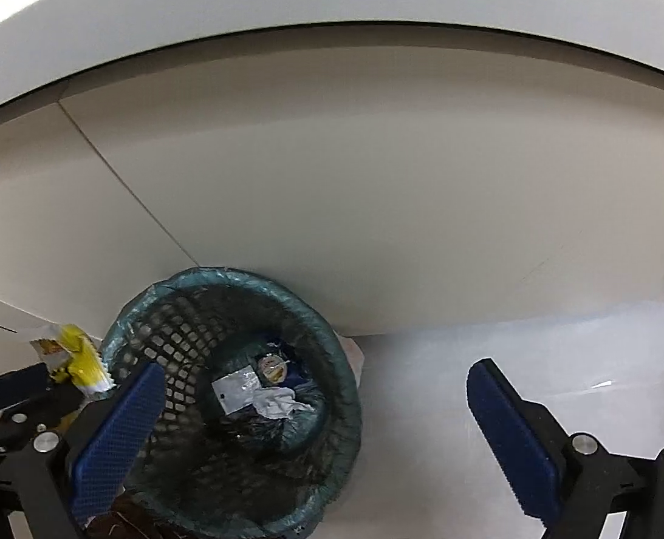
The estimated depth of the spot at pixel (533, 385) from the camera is 32.0 inches.
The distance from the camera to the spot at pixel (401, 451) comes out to 30.7 inches.
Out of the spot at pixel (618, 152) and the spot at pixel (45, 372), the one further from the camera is the spot at pixel (618, 152).
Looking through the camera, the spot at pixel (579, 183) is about 9.1 inches away.
